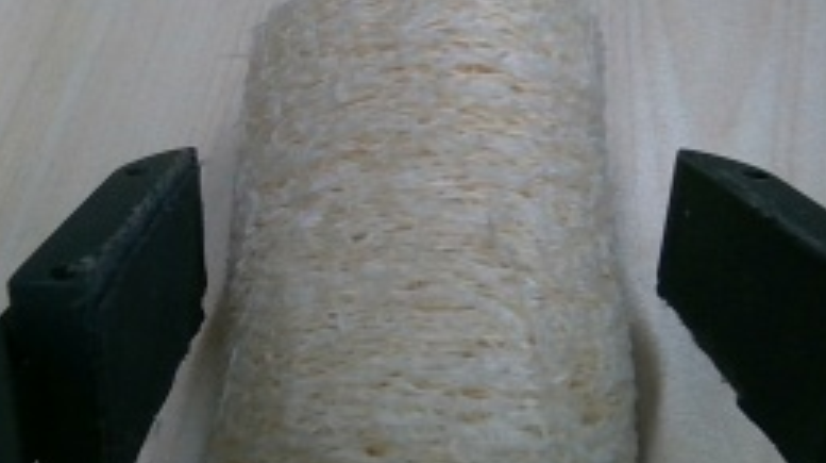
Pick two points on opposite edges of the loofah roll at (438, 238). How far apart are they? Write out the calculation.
Actual span ≈ 4.2 cm
Endpoints: (234, 241), (610, 237)
Span in pixels = √((610 - 234)² + (241 - 237)²) = 376 px
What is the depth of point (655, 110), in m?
0.127
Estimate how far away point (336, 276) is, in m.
0.068
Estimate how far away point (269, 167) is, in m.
0.078
